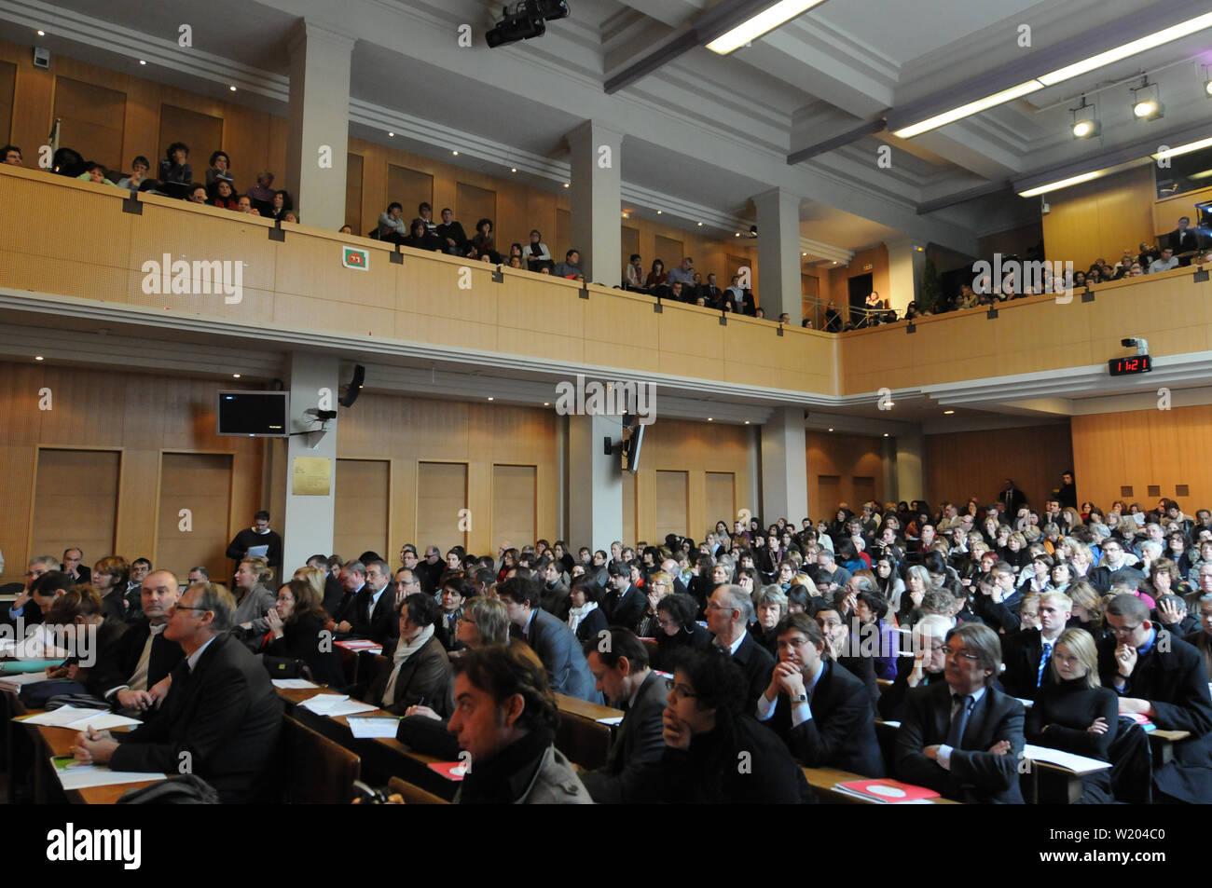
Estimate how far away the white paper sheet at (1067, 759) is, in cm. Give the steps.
Opposite edges: (1023, 750), (1107, 769)
True size ≈ 35.6 cm
Size in the image = √((1107 - 1023)² + (769 - 750)²) = 86 px
Focal length ≈ 770 px
Depth = focal length · true size / size in the image = 770 · 35.6 / 86 = 318.7 cm
